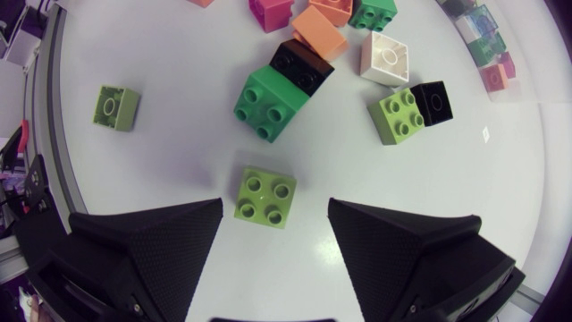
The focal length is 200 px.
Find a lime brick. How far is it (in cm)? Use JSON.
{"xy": [266, 197], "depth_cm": 11.6}
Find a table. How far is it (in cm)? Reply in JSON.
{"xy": [162, 170], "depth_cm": 13.2}
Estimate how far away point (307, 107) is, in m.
0.136
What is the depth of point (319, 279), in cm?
13.5
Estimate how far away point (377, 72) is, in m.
0.117
